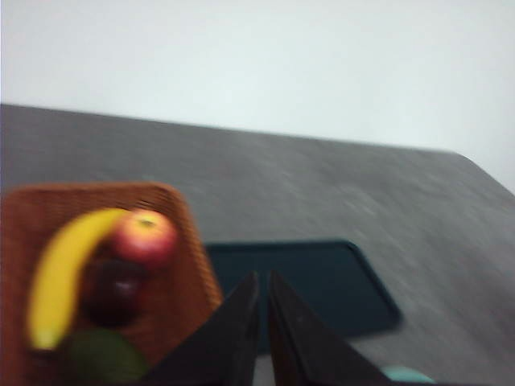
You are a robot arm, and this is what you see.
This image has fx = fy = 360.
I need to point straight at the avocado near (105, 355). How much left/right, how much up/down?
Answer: 12.6 centimetres to the left; 15.1 centimetres down
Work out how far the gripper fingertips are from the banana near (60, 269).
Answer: 30.2 centimetres
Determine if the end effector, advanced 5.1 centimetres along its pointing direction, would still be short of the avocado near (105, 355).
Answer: yes
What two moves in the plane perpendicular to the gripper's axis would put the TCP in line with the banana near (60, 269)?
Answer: 19.4 centimetres to the left; 12.0 centimetres down
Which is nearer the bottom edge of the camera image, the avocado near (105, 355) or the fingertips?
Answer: the avocado near (105, 355)
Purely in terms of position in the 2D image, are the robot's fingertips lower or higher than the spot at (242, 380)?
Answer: higher
